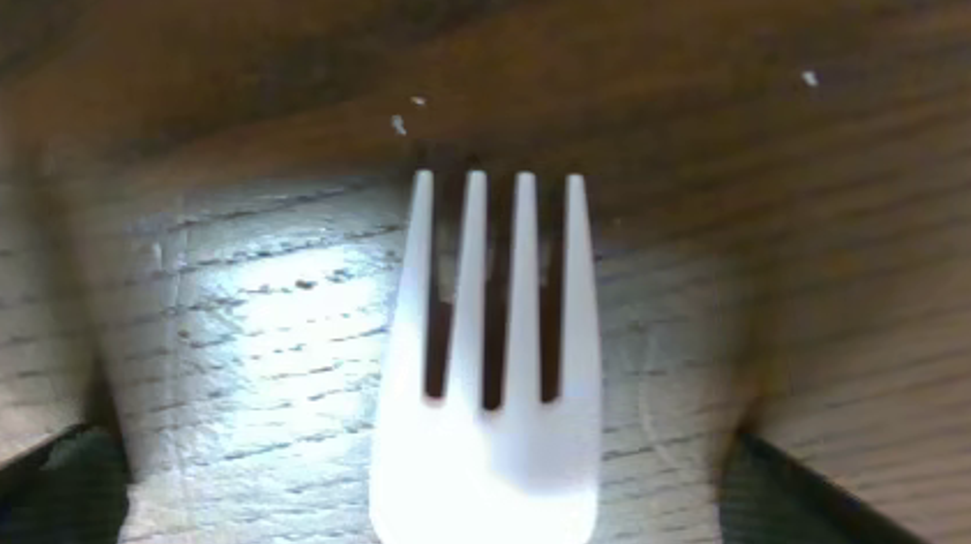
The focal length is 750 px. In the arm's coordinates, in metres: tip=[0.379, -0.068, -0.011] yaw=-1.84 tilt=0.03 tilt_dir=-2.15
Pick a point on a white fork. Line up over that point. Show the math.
White fork: pixel (480, 473)
Spot straight below the gripper: (409, 492)
Gap right in the picture ≈ 0.008 m
Gap up in the picture ≈ 0.009 m
Picture right, in the arm's axes = (cos(yaw), sin(yaw)) = (cos(-1.84), sin(-1.84)) = (-0.266, -0.964)
Picture up, in the arm's axes = (-sin(yaw), cos(yaw)) = (0.964, -0.266)
Move = gap right × picture right + gap up × picture up = 0.008 × (-0.266, -0.964) + 0.009 × (0.964, -0.266) = (0.007, -0.010) m
New position = tip + move = (0.379, -0.068) + (0.007, -0.010) = (0.386, -0.078) m
Distance to move = √(0.007² + (-0.010)²) = 0.012 m
Lined up already (within 0.02 m)? 0.012 < 0.02, so yes
